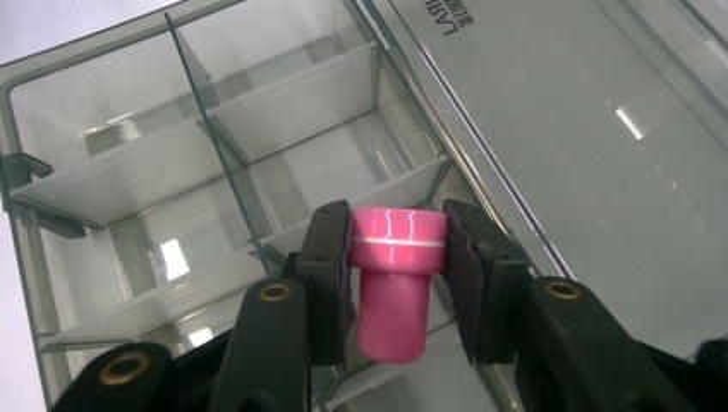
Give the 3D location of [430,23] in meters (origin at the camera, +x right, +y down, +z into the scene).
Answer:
(0.033, -0.090, 0.180)

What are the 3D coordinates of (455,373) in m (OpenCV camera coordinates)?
(0.034, 0.060, 0.135)

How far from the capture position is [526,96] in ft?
0.546

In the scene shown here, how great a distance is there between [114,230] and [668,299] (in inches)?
8.65

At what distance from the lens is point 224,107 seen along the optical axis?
12.2cm

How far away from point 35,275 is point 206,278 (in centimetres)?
5.0

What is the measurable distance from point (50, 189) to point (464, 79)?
0.164 meters

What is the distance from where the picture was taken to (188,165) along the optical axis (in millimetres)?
141

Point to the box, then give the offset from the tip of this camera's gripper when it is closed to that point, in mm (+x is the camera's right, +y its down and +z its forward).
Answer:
(129, 172), offset (-91, -20, 17)

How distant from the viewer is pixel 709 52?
16.9 centimetres

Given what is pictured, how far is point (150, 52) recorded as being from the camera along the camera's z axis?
0.142 m

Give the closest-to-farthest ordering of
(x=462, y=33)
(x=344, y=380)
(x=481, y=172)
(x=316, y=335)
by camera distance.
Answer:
(x=316, y=335)
(x=344, y=380)
(x=481, y=172)
(x=462, y=33)

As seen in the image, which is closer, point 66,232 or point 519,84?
point 66,232

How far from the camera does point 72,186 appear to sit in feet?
0.402

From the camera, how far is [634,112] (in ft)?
0.530

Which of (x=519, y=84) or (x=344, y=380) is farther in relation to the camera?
(x=519, y=84)

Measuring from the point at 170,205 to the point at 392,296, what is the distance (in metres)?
0.113

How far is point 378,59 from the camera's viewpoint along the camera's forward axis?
0.435 ft
